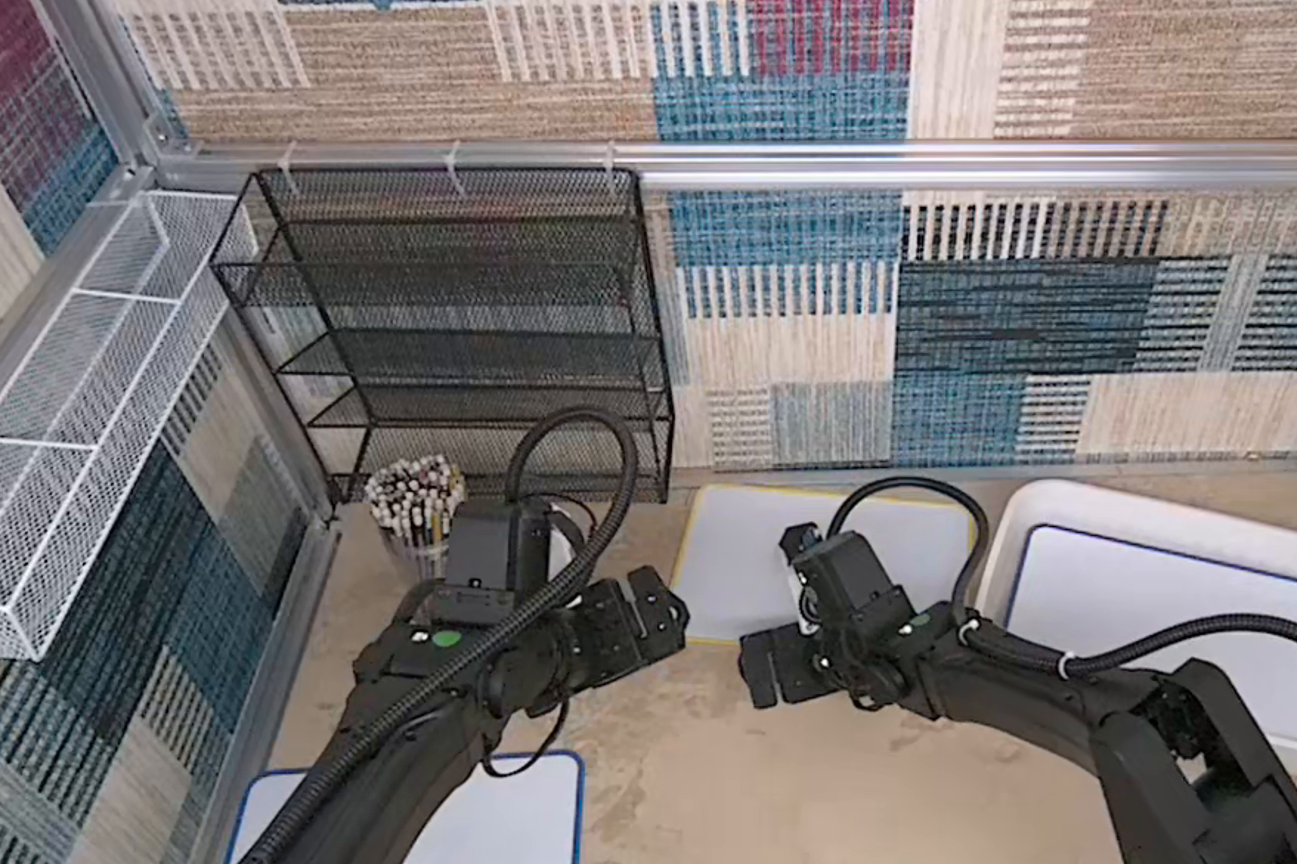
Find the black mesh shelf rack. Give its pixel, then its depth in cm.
(497, 321), 110.8 cm
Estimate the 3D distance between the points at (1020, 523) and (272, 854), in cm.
78.9
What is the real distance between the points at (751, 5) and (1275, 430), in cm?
73.2
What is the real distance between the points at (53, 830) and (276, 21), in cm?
64.1
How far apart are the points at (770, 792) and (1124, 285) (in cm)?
60.1
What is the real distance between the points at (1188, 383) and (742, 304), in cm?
48.4
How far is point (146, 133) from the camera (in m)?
0.92
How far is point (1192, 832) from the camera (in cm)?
61.5
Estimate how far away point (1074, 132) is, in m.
0.97
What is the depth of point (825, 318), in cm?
112.7
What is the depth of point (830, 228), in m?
1.04
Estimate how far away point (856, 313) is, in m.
1.12
